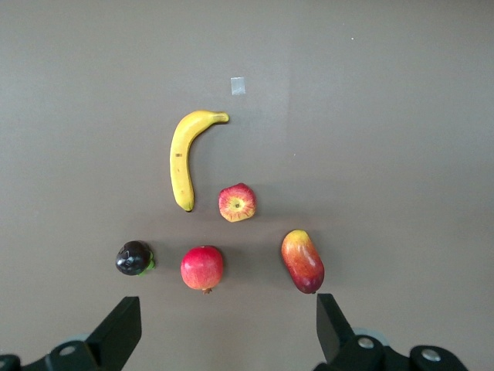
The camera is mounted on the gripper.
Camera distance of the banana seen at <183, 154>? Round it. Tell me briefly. The camera sees the banana seen at <183, 154> at a depth of 52 centimetres.
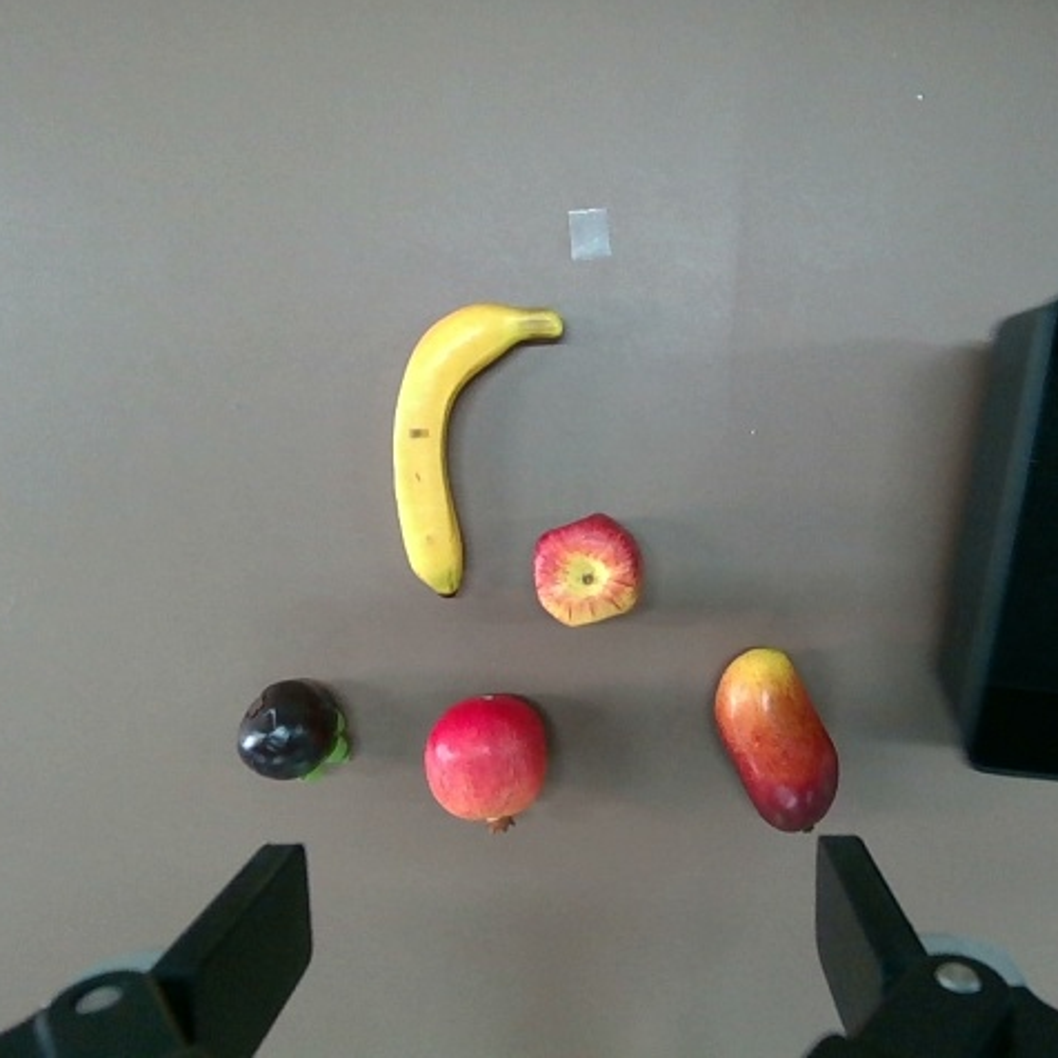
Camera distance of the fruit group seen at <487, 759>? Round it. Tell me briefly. The camera sees the fruit group seen at <487, 759> at a depth of 52 centimetres.
